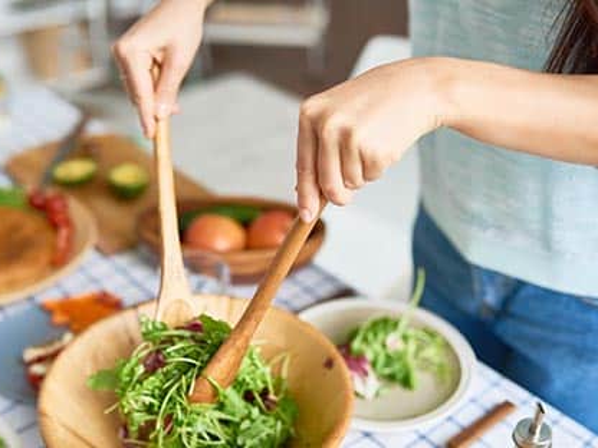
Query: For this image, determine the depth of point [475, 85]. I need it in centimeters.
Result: Depth: 95.6 centimeters.
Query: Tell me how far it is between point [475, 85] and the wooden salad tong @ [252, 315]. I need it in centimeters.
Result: Straight line: 28.0 centimeters.
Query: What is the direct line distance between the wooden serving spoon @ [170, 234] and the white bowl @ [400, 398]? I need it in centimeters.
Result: ~29.0 centimeters
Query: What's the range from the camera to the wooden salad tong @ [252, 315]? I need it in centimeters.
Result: Close to 105.7 centimeters.
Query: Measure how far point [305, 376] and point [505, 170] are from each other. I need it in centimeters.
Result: ~29.5 centimeters
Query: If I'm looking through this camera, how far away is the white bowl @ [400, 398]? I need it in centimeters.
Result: Somewhere near 121.3 centimeters.
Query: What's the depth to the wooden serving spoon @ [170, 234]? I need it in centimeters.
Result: 115.6 centimeters from the camera.
